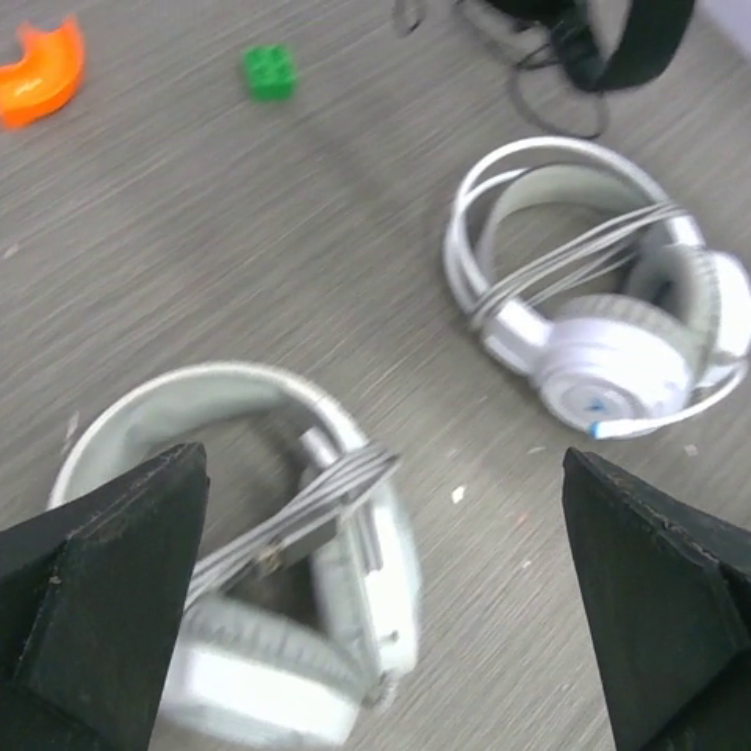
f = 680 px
Prompt: Sweeping your eyes across from the right edge, would the white over-ear headphones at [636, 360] be seen before or after the midpoint?
[1] before
[2] after
Response: 1

Prompt: If the wrist camera were rolled a full turn about its viewing axis before the shot, which side of the white over-ear headphones would the green block at [268, 61] appear on, right or left?
[1] left
[2] right
Response: 1

Prompt: Trimming the picture strip by strip from its top, does the green block at [268, 61] survive longer than the white over-ear headphones?
[1] yes
[2] no
Response: 2

